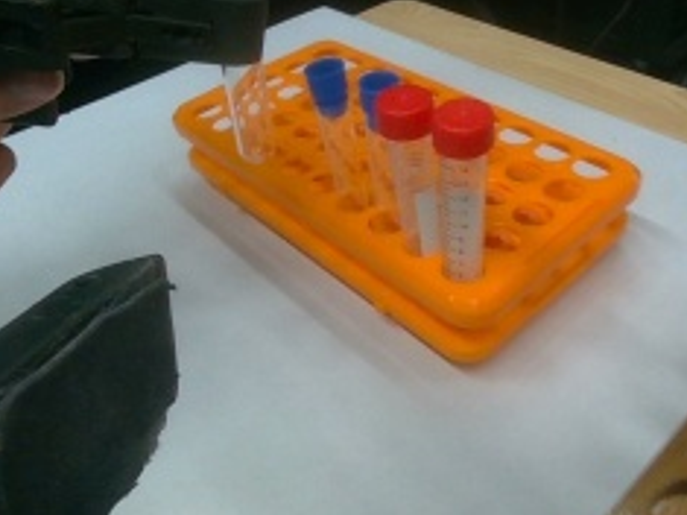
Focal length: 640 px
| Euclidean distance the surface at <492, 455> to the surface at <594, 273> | 0.112 meters. |
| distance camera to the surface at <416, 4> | 0.634 meters. |
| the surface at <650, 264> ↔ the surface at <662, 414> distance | 0.087 meters. |
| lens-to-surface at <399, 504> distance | 0.235 meters. |
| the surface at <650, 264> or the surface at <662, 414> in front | The surface at <662, 414>. |
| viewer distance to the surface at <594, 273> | 0.302 meters. |
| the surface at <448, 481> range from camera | 0.238 meters. |
